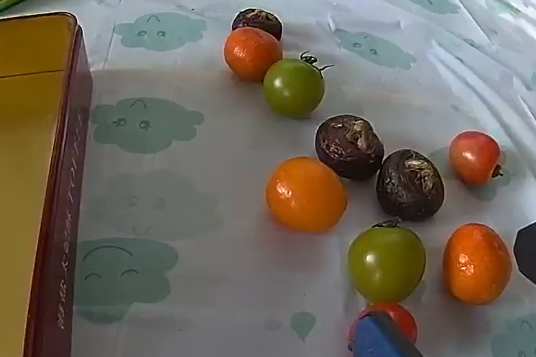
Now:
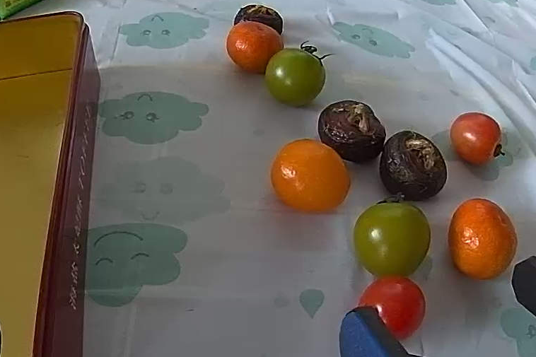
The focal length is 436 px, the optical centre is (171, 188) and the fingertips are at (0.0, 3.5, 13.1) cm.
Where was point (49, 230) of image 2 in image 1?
[39, 239]
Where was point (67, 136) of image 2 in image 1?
[58, 143]
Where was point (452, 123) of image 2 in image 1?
[452, 141]
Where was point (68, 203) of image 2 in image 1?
[58, 213]
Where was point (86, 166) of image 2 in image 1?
[76, 177]
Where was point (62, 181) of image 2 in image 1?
[52, 189]
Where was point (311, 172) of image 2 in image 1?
[307, 191]
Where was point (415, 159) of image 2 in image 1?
[413, 180]
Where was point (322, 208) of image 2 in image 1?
[317, 228]
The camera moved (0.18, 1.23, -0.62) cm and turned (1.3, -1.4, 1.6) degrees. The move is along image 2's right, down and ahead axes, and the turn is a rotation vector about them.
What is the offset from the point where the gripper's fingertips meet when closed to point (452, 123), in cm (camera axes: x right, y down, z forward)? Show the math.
Same point in image 1: (452, 141)
Lens distortion: too large to triangulate
Depth by eye ~ 22.6 cm
Right of the camera ~ 17.4 cm
Down from the camera ~ -4.0 cm
From the fingertips = (right, down, depth) - fingertips = (17.4, -4.0, 22.6) - (0.0, 3.5, 13.1) = (17.4, -7.5, 9.5) cm
Is that point where the fingertips would close? no
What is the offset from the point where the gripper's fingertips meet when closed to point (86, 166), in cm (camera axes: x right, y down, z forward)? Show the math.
Same point in image 1: (76, 177)
Lens distortion: small
Without the rotation = (76, 177) rotated by (-1.3, 1.4, -1.6) degrees = (87, 189)
Parallax in y = 189 - 166 = 23 px
Pixels from centre = 189 - 188 = 1 px
Depth = (focal length * move down - pixels from centre * move ahead) / parallax = (436 * 1.23 - 1 * (-0.62)) / 23 = (536.28 - (-0.62)) / 23 = 536.9 / 23 = 23.3 cm
Right of the camera = (x - centre x) * depth / focal length = (86 - 171) * 23.3 / 436 = -4.5 cm
Down from the camera = (y - centre y) * depth / focal length = (166 - 188) * 23.3 / 436 = -1.2 cm
From the fingertips = (right, down, depth) - fingertips = (-4.5, -1.2, 23.3) - (0.0, 3.5, 13.1) = (-4.5, -4.7, 10.2) cm
Is that point where the fingertips would close? no
